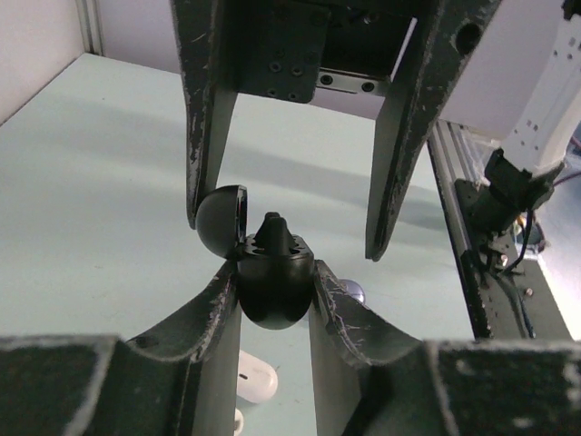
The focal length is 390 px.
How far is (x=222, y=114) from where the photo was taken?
156mm

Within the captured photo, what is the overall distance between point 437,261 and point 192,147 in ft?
1.665

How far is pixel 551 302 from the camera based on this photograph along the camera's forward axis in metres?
0.551

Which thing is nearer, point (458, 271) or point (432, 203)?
point (458, 271)

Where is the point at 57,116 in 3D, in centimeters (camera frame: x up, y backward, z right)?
(16.2, -61.3, -37.3)

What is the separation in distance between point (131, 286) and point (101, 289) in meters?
0.031

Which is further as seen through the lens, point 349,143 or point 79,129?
point 349,143

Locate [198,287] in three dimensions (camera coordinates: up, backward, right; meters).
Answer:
(-0.082, -0.458, -0.109)

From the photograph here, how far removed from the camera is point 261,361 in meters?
0.393

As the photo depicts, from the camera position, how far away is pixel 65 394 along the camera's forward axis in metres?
0.031

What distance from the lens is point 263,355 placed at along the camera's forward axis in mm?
418

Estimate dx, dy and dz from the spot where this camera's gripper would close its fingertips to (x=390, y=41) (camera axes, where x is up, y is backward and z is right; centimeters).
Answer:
(9.4, -1.6, 4.7)

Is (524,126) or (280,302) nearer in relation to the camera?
(280,302)

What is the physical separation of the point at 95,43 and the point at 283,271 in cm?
86.9

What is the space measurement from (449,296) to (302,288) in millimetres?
474

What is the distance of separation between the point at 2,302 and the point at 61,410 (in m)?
0.468

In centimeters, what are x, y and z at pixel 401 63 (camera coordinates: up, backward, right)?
(5.9, -15.0, 4.2)

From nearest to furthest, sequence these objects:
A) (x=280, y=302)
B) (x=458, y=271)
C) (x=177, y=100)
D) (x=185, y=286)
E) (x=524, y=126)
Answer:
(x=280, y=302), (x=185, y=286), (x=524, y=126), (x=458, y=271), (x=177, y=100)

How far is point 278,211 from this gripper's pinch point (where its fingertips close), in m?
0.426

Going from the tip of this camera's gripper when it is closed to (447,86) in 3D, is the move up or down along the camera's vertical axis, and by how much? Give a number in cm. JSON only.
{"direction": "up", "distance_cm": 6.3}

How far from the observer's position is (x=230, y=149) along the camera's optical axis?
2.125ft

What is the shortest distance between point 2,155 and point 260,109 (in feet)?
1.395

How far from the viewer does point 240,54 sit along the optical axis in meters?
0.169

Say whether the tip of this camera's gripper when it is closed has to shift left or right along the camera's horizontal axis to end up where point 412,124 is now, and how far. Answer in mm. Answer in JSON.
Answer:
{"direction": "right", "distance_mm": 46}

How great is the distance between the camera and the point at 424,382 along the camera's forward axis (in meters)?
0.036

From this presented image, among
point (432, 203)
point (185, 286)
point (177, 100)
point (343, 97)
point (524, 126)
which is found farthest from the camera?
point (343, 97)

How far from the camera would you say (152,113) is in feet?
2.191
